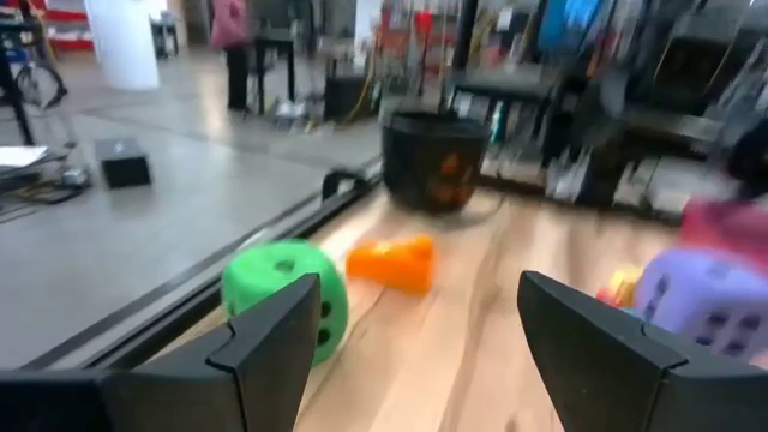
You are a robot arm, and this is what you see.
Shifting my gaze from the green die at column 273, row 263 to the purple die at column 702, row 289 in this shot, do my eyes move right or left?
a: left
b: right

b

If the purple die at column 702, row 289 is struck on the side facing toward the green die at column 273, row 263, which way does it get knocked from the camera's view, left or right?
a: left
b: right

b

